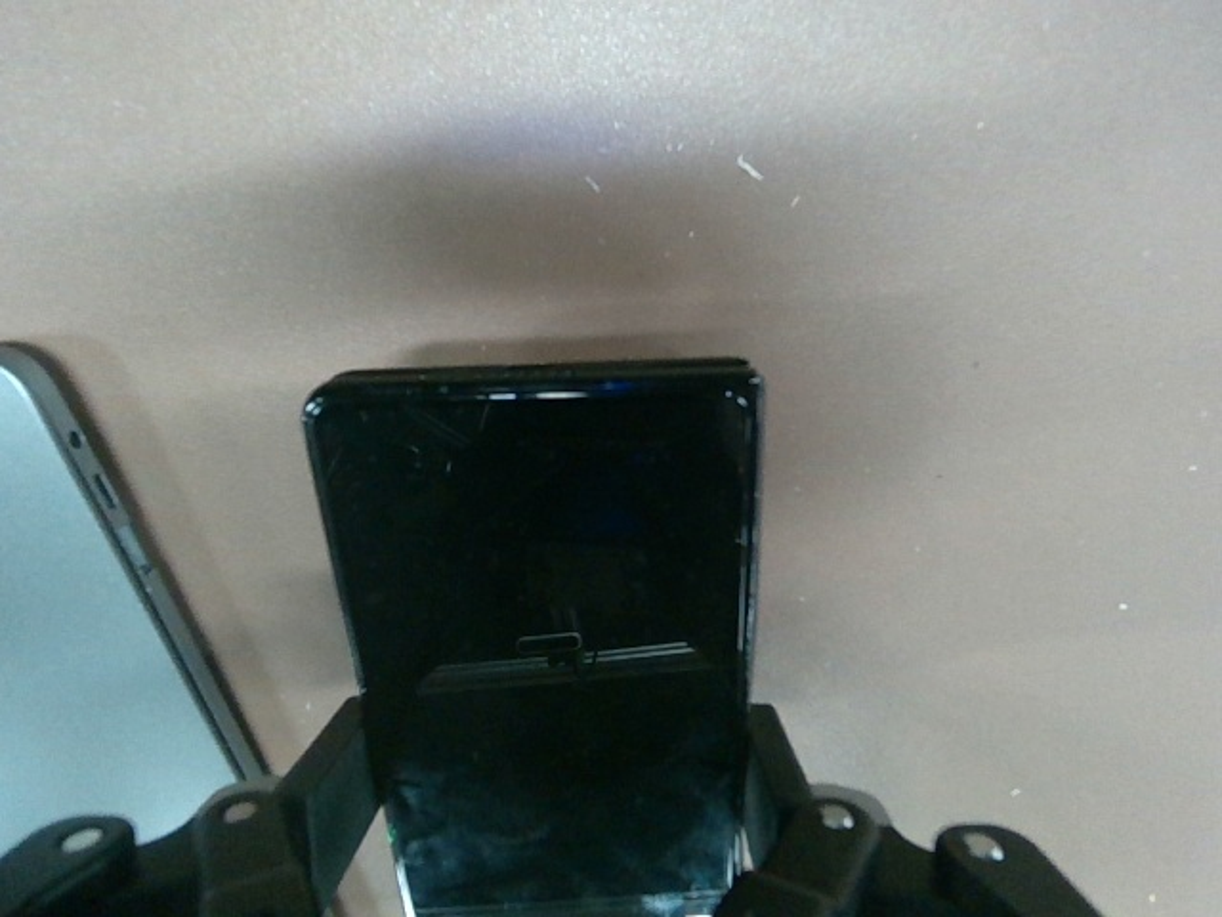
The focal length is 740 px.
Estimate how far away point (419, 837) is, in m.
0.144
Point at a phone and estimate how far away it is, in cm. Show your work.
Position in the image: (541, 526)
Edge pixels: (350, 637), (751, 637)
Size in the image = 751 − 350 = 401 px
Actual size ≈ 7.0 cm
Depth = focal length × actual size ÷ size in the image = 740 × 7.0 ÷ 401 = 12.9 cm
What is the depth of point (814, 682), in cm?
18.3
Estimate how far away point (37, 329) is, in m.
0.147
